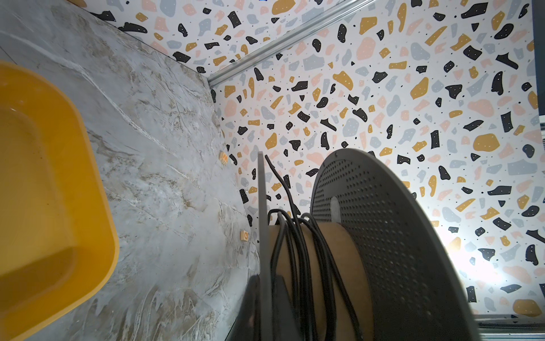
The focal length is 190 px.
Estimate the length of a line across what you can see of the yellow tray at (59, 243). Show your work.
True size ~ 23.3 cm
Opposite edges: (59, 90), (59, 317)
Size in pixels = 317 - 90 = 227 px
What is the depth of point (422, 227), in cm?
7.4
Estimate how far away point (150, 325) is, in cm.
32.0
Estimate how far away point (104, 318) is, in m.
0.267
